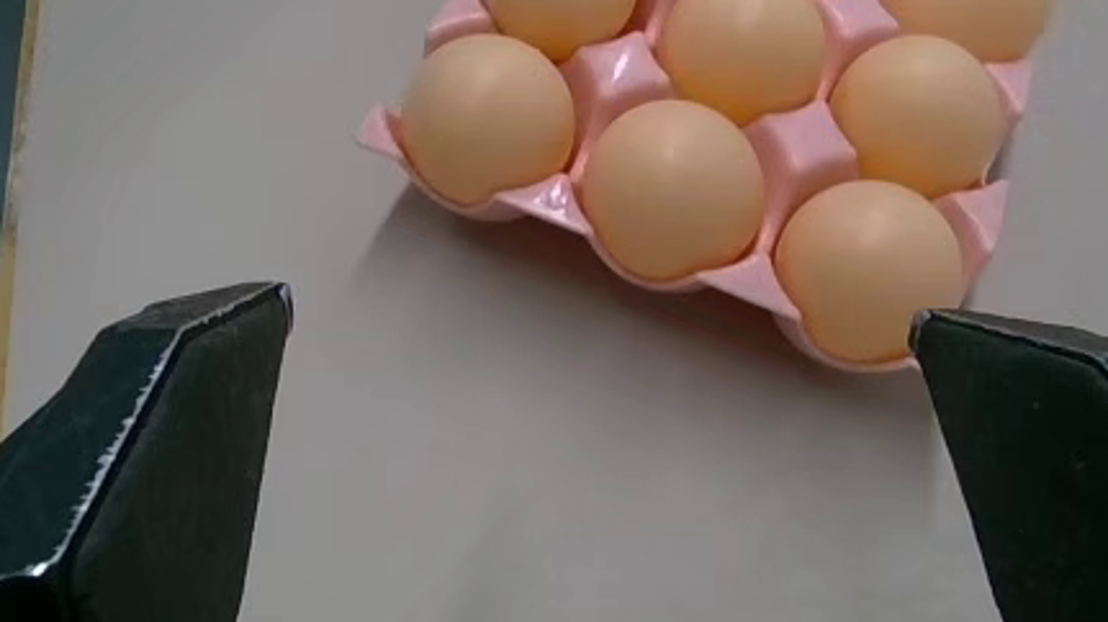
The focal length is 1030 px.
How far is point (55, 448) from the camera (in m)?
0.063
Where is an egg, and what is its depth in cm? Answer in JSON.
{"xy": [672, 176], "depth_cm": 20.9}
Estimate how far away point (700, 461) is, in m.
0.213
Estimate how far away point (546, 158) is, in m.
0.221
